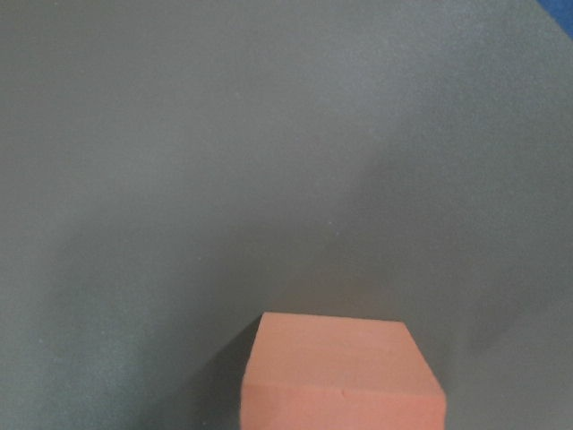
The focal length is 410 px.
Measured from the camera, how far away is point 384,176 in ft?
0.585

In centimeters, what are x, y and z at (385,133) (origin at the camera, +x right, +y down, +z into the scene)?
(4.2, -3.4, 17.6)

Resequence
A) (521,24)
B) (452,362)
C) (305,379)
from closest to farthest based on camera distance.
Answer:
1. (305,379)
2. (521,24)
3. (452,362)

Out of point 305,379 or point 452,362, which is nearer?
point 305,379

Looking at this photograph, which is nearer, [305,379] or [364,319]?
[305,379]

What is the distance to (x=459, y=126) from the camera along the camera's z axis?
0.569ft

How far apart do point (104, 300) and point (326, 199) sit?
114 millimetres

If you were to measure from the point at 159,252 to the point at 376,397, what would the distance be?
0.380 feet

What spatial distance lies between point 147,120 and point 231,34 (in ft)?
0.171

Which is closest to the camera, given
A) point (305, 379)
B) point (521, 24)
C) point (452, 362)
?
point (305, 379)

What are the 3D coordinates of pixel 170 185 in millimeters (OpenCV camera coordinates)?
(-52, -12, 185)

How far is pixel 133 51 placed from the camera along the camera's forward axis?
7.02 inches

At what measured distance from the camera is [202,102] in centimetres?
17.9

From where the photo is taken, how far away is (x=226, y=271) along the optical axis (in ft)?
0.620

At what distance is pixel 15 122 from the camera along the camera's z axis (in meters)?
0.187

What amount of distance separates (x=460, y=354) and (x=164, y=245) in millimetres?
143

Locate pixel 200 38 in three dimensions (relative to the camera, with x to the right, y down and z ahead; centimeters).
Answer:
(-3.7, -7.5, 17.6)

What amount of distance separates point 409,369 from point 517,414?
0.096 m

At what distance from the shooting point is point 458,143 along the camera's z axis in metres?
0.174

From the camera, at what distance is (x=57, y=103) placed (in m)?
0.184

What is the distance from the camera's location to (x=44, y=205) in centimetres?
19.1

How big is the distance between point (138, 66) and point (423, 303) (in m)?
0.163
